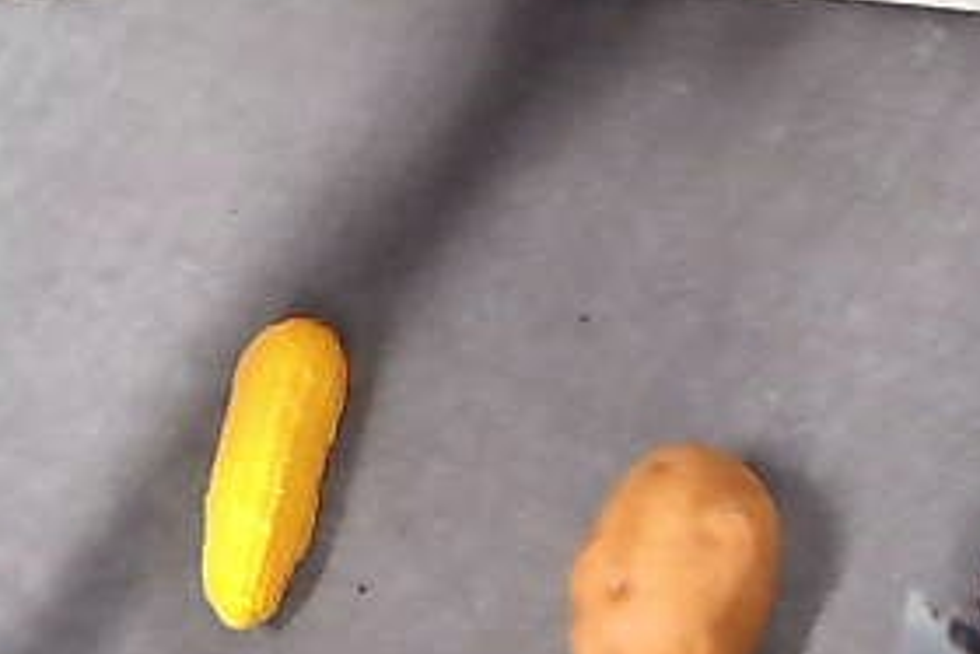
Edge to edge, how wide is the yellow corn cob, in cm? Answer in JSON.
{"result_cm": 4.4}
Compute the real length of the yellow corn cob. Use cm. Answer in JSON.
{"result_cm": 13.1}
